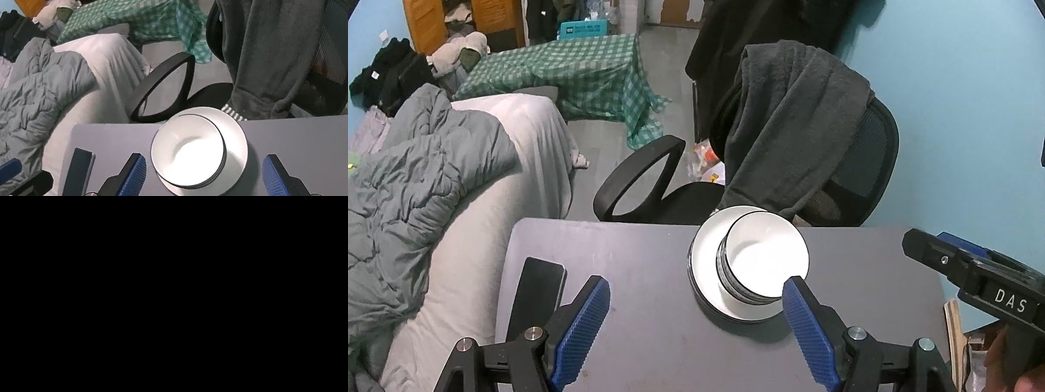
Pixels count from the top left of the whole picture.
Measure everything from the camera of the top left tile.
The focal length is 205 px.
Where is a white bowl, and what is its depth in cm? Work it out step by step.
Position in the image: (188, 153)
Edge pixels: (150, 151), (225, 151)
Span in the image = 225 - 150 = 75 px
Actual span ≈ 10.1 cm
Depth = focal length * actual span / span in the image = 205 * 10.1 / 75 = 27.6 cm
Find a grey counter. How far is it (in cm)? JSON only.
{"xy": [313, 173], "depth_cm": 31.5}
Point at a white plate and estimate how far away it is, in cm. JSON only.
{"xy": [236, 153], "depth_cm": 32.2}
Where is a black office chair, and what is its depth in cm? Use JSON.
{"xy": [329, 50], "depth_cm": 36.7}
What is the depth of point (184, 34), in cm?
129.0
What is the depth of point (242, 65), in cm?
55.2
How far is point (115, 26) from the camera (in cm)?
127.2
